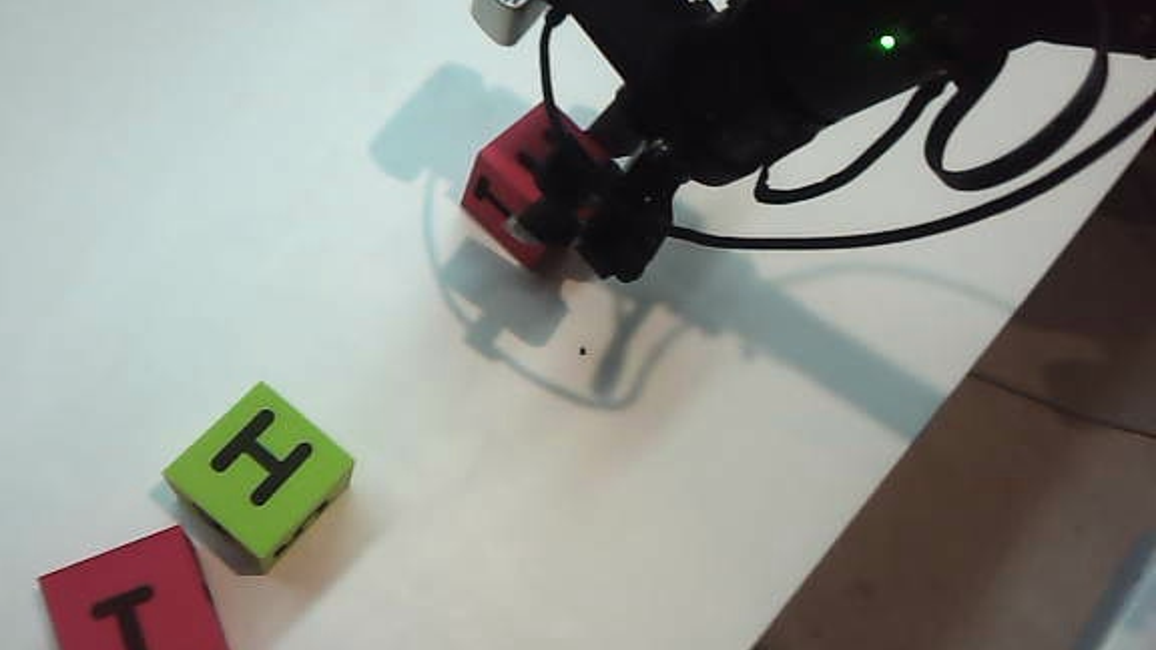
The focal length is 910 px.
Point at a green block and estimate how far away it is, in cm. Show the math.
Pixel: (257, 472)
Opposite edges: (213, 521), (310, 422)
Span in the image = sqrt((310 - 213)^2 + (521 - 422)^2) = 139 px
Physical span: about 5.1 cm
Distance from the camera = focal length * physical span / span in the image = 910 * 5.1 / 139 = 33.4 cm
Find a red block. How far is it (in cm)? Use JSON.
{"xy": [135, 618], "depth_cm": 32.5}
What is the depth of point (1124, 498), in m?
1.396
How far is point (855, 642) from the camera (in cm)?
121.9
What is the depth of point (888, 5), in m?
0.273
